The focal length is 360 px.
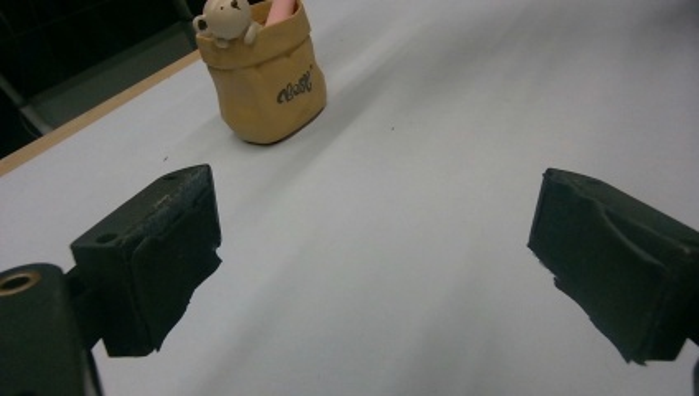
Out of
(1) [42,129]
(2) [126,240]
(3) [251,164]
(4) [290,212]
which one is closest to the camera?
(2) [126,240]

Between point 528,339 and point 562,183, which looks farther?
point 528,339

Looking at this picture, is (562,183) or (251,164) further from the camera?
(251,164)

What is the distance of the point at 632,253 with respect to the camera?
0.07 meters

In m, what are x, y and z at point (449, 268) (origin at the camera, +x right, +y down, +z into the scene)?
(0.046, 0.032, 0.166)

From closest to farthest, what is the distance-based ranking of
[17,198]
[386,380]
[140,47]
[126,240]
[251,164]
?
1. [126,240]
2. [386,380]
3. [251,164]
4. [17,198]
5. [140,47]

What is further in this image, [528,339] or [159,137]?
[159,137]

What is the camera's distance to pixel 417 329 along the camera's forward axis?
0.15 meters

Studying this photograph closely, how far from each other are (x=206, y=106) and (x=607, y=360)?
344 mm

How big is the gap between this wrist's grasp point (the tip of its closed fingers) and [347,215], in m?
0.09

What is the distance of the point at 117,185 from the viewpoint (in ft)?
0.89

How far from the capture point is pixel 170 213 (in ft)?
0.26

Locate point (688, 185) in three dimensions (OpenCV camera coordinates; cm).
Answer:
(16.6, -0.6, 17.4)

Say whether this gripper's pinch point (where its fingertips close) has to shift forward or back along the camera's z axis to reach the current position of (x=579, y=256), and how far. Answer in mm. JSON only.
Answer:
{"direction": "back", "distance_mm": 34}

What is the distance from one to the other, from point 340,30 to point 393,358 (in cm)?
38.1

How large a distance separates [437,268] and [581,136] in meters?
0.13

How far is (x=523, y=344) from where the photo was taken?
0.446ft

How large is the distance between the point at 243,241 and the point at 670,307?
183mm

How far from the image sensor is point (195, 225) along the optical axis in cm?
8.6

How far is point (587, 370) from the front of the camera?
0.413 ft

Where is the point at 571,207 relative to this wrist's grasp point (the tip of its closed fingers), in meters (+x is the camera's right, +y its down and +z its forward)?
(0.039, 0.000, -0.032)

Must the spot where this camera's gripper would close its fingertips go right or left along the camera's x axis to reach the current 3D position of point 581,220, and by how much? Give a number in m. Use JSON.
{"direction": "right", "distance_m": 0.040}

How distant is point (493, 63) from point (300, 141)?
0.565 ft

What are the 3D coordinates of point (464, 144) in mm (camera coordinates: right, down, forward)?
(73, -34, 227)

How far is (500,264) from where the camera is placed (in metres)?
0.16

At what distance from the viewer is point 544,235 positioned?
0.288 feet

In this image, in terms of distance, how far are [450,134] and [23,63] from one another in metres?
1.72
